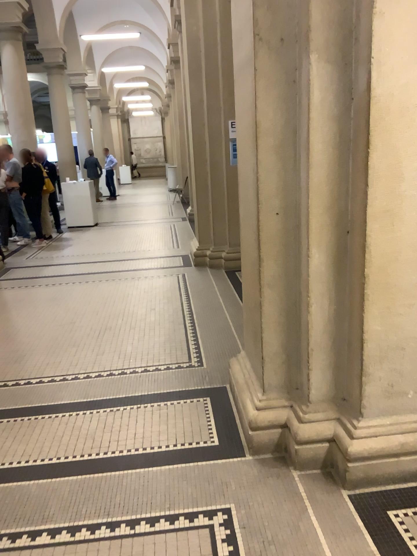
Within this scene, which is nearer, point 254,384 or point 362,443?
point 362,443

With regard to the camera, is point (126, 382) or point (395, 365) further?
point (126, 382)

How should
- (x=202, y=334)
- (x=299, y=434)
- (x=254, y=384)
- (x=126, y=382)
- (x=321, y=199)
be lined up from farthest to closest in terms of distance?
(x=202, y=334) → (x=126, y=382) → (x=254, y=384) → (x=299, y=434) → (x=321, y=199)

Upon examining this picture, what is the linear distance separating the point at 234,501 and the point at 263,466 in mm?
267

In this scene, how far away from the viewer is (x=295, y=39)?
1.92m

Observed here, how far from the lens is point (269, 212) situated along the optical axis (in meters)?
2.10

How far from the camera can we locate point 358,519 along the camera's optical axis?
74.1 inches

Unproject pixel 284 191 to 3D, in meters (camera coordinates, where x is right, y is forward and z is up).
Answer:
(0.34, 2.11, 0.39)

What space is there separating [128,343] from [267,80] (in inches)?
97.0

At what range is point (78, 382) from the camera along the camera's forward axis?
10.5ft

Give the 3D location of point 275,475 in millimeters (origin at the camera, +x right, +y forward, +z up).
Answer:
(308, 2150, -923)

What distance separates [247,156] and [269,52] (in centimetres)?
45

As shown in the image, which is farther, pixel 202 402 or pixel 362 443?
pixel 202 402

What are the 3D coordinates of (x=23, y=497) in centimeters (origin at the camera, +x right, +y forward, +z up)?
(-84, 211, -101)

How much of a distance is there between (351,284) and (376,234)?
0.25 metres

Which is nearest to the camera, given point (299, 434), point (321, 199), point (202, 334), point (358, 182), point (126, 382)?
point (358, 182)

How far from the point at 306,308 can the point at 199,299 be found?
105 inches

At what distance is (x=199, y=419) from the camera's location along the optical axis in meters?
2.63

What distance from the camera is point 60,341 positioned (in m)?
3.93

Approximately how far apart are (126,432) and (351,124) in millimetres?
1926

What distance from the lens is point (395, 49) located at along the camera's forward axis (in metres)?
1.70

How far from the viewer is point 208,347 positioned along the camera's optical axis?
141 inches

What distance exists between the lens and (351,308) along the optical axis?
203cm
